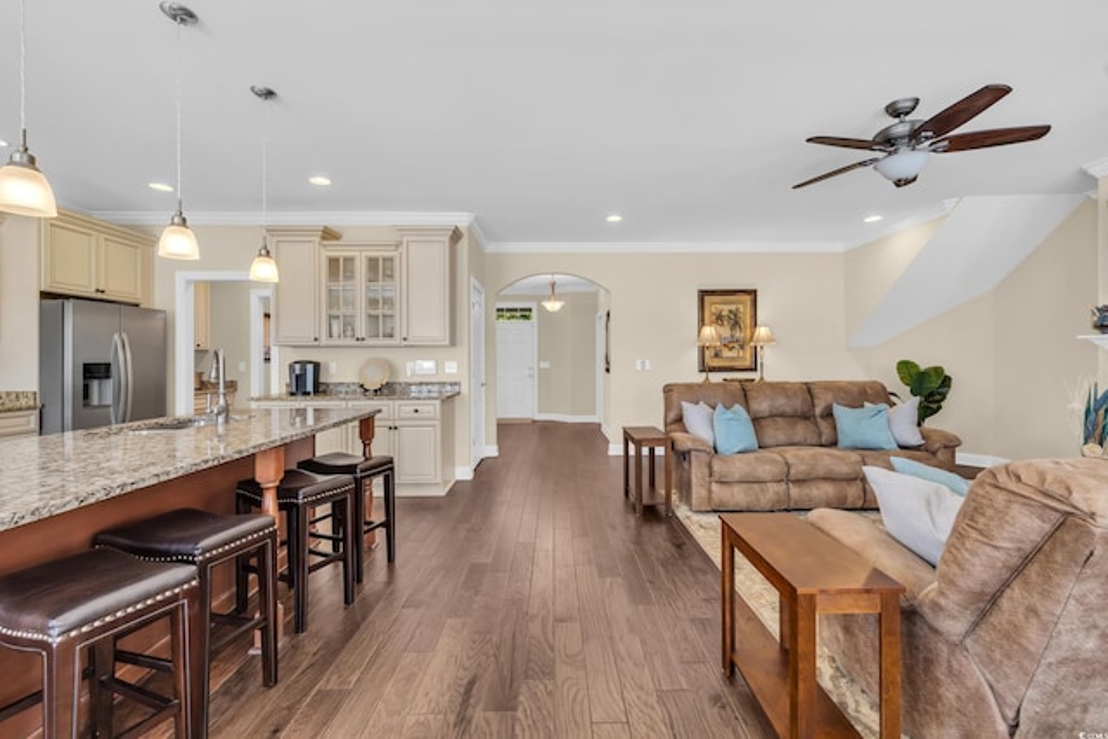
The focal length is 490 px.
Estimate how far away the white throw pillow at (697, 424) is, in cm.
391.8
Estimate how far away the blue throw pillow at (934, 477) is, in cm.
173.0
